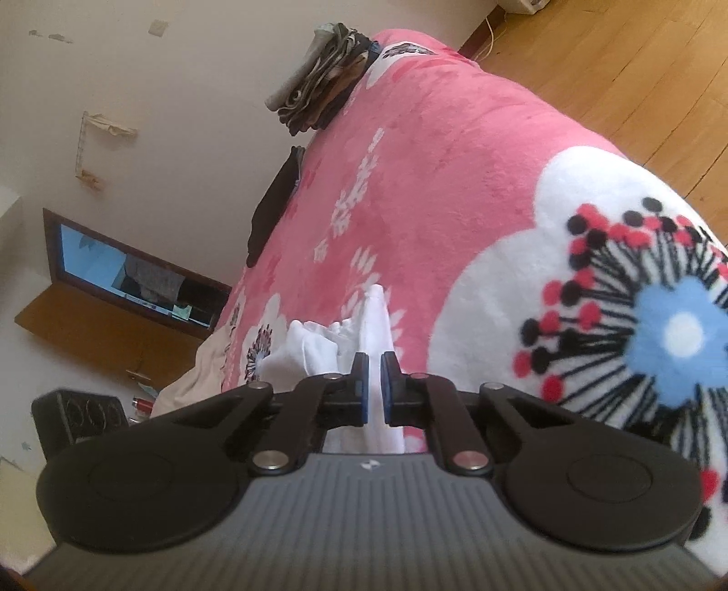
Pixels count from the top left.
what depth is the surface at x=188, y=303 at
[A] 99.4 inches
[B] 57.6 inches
A

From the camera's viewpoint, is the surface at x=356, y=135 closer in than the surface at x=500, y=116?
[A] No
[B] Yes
A

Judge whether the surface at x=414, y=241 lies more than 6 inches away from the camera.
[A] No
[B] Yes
B

